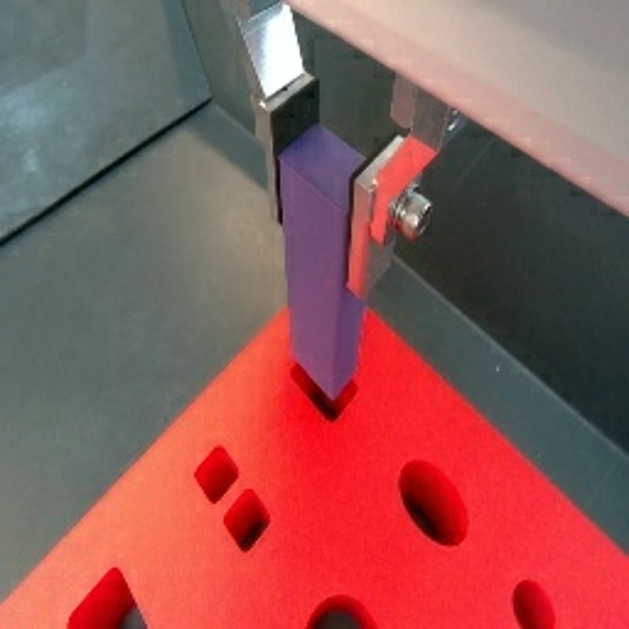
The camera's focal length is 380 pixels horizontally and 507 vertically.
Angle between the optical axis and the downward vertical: 36°
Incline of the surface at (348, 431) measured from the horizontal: 1°
